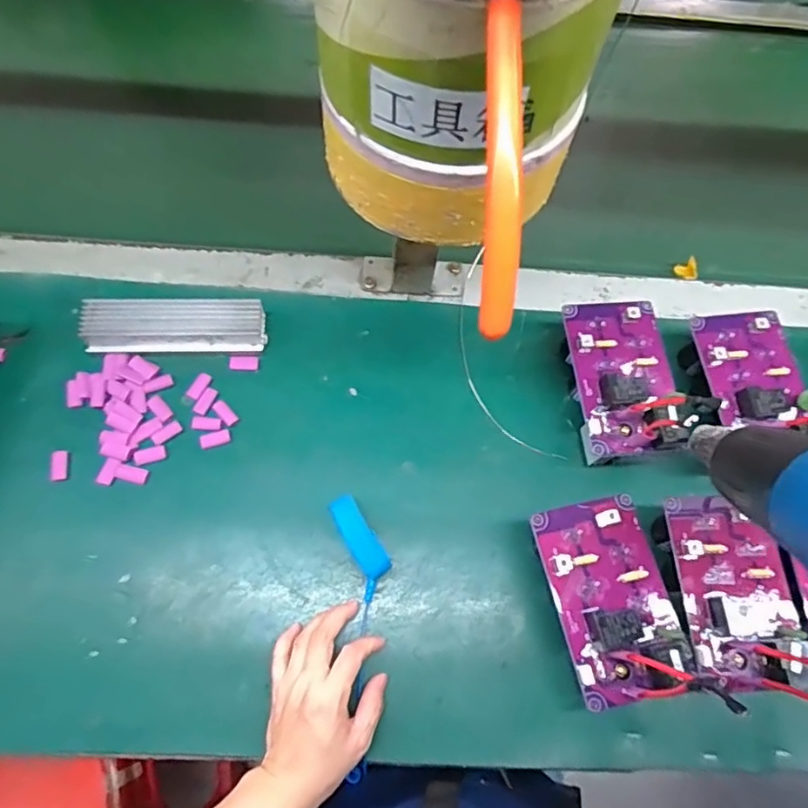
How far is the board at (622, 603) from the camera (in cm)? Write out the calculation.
Edges: (584, 502), (645, 699)
Physical size ≈ 14.9 cm
Size in the image = sqrt((645 - 584)^2 + (699 - 502)^2) = 206 px
Focal length ≈ 570 px
Depth = focal length * physical size / size in the image = 570 * 14.9 / 206 = 41.2 cm
